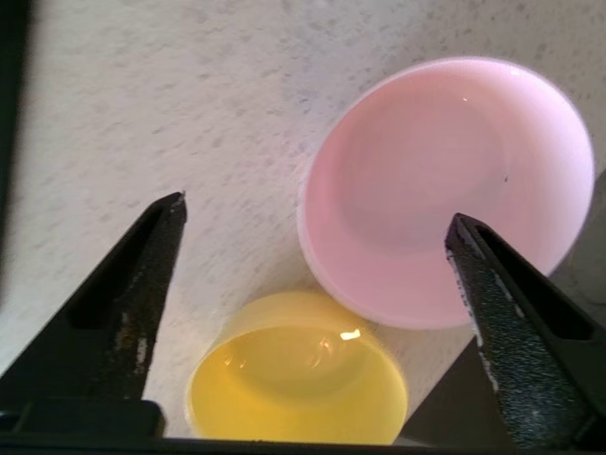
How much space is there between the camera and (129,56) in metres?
0.195

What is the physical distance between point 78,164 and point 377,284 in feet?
0.583

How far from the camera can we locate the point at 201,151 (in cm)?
21.5

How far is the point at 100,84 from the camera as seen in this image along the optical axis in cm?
19.9

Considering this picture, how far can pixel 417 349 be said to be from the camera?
0.273 meters

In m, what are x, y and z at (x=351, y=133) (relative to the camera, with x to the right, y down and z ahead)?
(0.025, -0.049, 0.215)

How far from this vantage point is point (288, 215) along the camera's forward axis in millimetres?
232

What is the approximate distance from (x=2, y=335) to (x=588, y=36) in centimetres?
37.3

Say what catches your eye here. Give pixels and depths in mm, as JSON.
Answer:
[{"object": "yellow bowl", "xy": [297, 372], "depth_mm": 270}, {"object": "pink bowl", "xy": [446, 189], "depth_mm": 230}]

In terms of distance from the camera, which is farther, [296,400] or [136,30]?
[296,400]

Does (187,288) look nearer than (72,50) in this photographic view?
No

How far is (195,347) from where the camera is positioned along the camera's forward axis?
26.5 centimetres

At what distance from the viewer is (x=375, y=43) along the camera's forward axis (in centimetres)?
19.9

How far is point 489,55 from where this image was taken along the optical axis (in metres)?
0.203

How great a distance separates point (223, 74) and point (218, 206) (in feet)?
0.228

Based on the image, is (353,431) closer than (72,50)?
No

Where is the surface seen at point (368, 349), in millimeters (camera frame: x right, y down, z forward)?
(41, 77, 260)

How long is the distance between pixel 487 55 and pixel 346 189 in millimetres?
93
